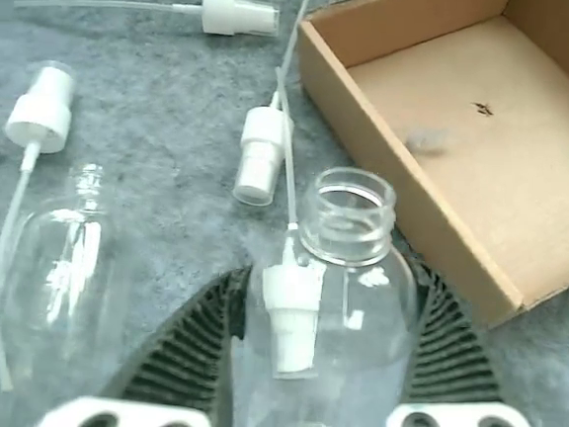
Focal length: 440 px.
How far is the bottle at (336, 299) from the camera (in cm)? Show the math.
True size ≈ 4.1 cm
Edge pixels: (247, 294), (417, 304)
Size in the image = √((417 - 247)² + (304 - 294)²) = 170 px
Depth = focal length · true size / size in the image = 440 · 4.1 / 170 = 10.6 cm
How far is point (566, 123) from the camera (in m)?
0.231
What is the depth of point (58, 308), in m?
0.169
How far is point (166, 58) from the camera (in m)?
0.232
